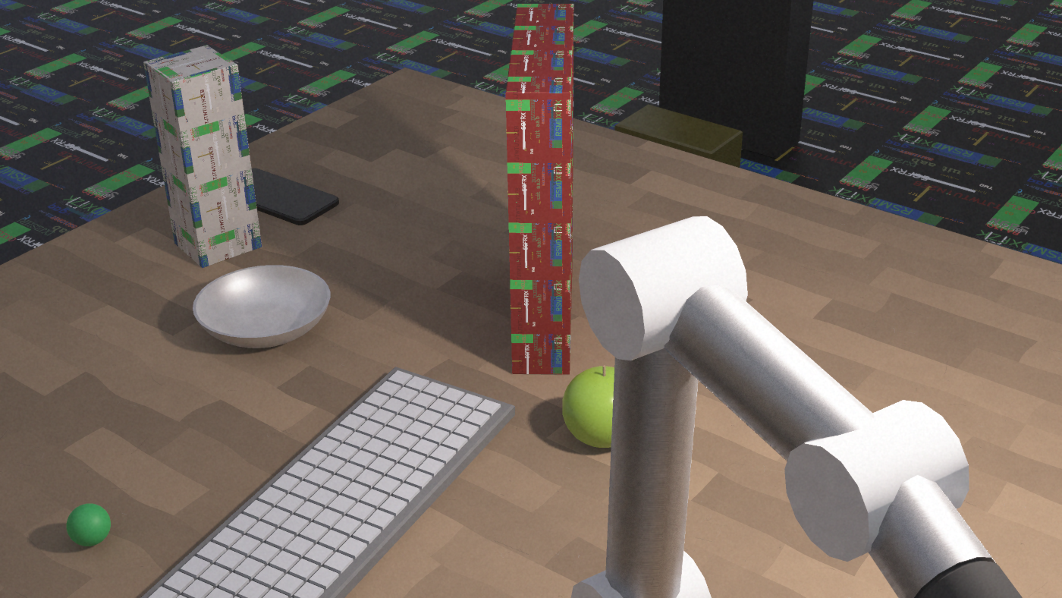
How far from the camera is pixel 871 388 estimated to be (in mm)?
1292

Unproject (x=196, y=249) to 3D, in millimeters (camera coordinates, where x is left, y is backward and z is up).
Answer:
(357, -1483, 53)

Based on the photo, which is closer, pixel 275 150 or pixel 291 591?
pixel 291 591

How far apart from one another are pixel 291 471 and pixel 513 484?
0.187 meters

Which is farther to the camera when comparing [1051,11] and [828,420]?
[1051,11]

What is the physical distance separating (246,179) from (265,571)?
21.15 inches

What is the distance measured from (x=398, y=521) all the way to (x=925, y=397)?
0.504 meters

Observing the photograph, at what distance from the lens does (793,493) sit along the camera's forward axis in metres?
0.717

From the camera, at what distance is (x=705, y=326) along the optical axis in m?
0.721

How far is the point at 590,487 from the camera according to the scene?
3.859 feet

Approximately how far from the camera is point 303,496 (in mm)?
1145

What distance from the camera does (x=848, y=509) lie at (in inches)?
26.79

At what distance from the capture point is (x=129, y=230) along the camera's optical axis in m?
1.563

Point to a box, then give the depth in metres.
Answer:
(541,187), 1.209 metres

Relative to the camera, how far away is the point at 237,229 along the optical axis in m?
1.496

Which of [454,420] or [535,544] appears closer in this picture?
[535,544]

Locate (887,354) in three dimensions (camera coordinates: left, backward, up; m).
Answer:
(-0.344, -1.337, -0.054)

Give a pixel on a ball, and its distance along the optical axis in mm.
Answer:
[88, 524], 1102 mm

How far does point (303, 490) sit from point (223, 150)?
17.65 inches
